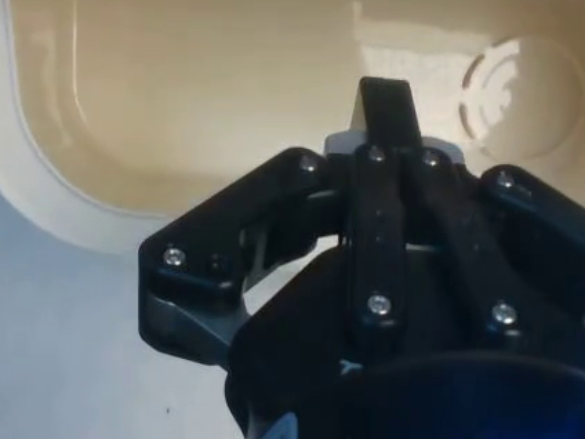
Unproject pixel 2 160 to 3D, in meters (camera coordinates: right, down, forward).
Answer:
(-0.121, -0.024, 0.347)

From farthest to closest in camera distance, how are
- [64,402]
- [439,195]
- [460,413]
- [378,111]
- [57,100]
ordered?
[64,402], [57,100], [378,111], [439,195], [460,413]

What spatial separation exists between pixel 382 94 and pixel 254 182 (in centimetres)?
5.4

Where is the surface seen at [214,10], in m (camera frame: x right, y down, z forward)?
(-0.044, -0.118, 0.479)

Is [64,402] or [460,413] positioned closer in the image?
[460,413]

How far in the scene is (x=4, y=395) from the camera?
51.2 centimetres

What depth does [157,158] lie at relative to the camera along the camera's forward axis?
1.592ft

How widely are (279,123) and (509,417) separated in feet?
1.26

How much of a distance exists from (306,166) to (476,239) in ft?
0.15

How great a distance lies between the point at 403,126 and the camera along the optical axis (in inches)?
7.99

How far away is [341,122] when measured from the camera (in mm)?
491

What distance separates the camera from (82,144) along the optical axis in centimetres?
46.7

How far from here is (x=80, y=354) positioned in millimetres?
511

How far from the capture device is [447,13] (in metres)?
0.48

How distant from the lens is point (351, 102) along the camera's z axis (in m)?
0.49

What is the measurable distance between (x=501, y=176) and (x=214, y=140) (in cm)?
31.8

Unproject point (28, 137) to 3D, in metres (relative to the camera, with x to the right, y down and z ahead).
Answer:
(-0.110, -0.034, 0.347)

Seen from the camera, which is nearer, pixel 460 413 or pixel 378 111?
pixel 460 413

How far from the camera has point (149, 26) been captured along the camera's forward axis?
478 millimetres

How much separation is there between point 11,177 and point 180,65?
16.0 centimetres

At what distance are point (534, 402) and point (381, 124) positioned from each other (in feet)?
0.32

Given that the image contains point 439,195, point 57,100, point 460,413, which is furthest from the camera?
point 57,100
